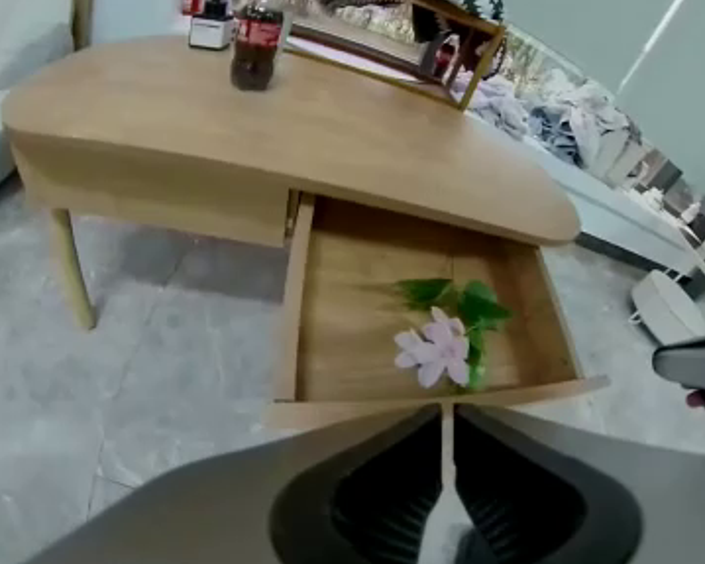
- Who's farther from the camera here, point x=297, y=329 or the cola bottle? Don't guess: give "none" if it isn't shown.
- The cola bottle, I'd say.
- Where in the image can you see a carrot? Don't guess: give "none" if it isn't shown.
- none
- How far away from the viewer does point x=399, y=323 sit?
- I'd say 34.6 cm.
